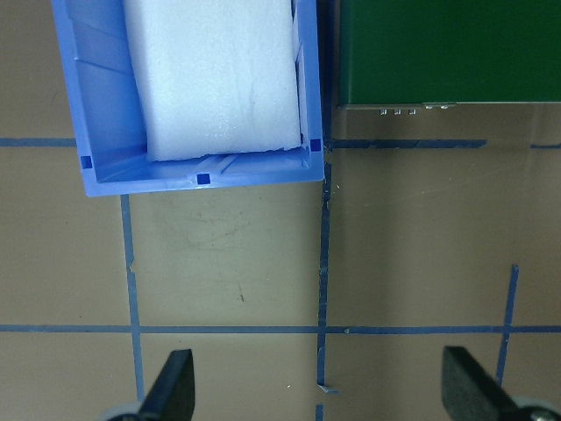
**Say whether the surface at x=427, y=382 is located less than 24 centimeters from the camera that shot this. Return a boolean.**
False

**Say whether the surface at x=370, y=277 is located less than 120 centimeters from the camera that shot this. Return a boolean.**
True

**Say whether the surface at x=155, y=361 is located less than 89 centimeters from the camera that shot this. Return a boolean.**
True

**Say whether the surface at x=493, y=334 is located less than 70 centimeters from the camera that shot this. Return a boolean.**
True

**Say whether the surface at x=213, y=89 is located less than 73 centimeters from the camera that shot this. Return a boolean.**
True

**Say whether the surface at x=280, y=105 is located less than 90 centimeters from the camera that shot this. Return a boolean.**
True

